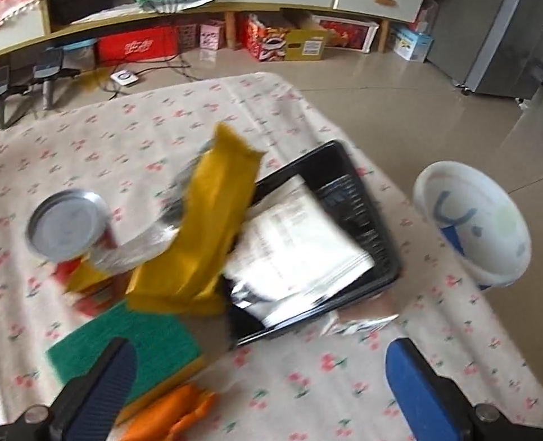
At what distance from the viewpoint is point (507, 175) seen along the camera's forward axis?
41.89 inches

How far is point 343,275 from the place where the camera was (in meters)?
0.184

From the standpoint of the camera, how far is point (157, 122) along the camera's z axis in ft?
1.172

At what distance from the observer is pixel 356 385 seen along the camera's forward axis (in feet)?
0.718

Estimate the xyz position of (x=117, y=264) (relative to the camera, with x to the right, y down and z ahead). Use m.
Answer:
(-0.078, 0.021, 0.162)

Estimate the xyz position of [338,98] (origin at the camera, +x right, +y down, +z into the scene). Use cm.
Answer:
(22.4, -40.9, 109.3)

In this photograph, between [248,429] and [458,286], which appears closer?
[248,429]

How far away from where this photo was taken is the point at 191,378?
8.09 inches

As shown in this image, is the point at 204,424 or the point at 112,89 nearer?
the point at 204,424

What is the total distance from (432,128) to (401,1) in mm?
651

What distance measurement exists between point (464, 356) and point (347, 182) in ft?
0.586

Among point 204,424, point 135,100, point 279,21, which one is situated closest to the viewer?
point 204,424

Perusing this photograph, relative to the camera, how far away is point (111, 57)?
3.278 ft

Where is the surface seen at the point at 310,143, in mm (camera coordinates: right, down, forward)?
(43, -86, 380)

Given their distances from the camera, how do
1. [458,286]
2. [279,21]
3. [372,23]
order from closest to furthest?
[458,286], [279,21], [372,23]

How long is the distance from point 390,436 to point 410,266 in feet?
0.511

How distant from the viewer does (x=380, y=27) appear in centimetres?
138.0

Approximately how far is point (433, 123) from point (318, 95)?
446 millimetres

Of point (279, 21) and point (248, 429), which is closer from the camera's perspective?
point (248, 429)

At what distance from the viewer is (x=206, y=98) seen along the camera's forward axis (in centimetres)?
39.5

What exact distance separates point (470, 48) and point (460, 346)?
1.604m

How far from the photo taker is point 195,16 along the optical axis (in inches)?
42.48

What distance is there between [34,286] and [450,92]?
1.692 m
